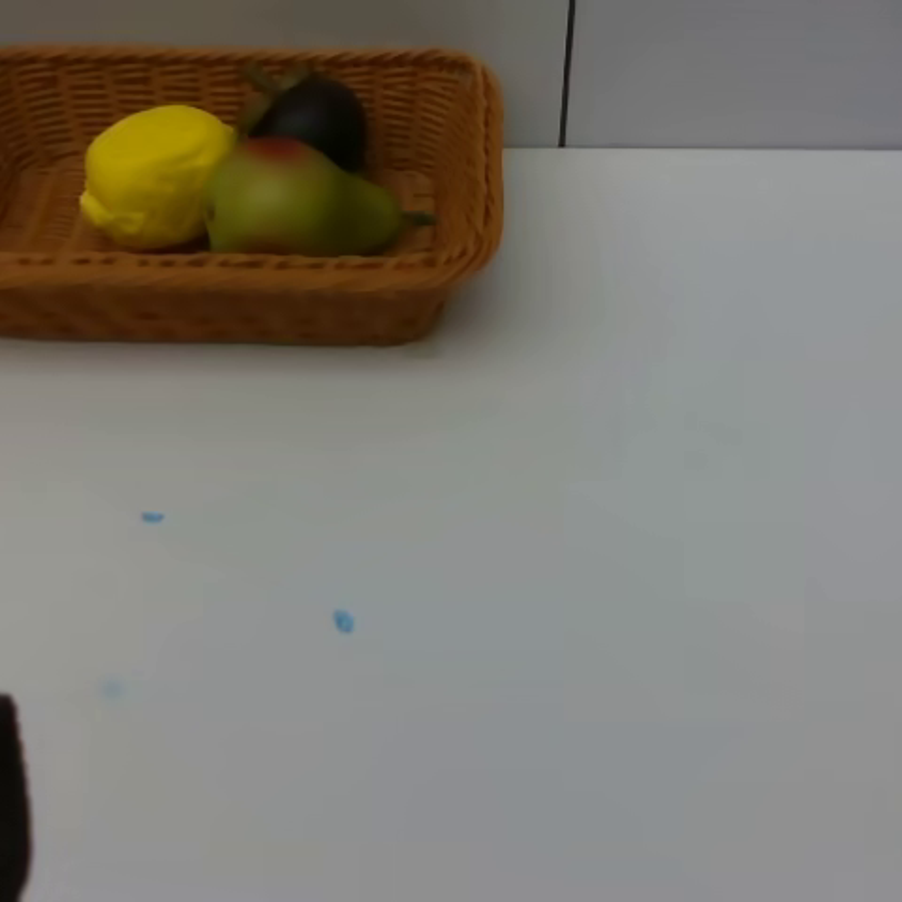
(1) Tell me the sideways offset of the pear located at (279, 198) relative to the end effector. Give it in cm. Reply in plain English.
Solution: It's 8 centimetres left.
(2) I need the approach-axis distance from the fingertips to the pear located at (279, 198). Give it in cm. Reply in plain English.
Solution: Something like 42 centimetres.
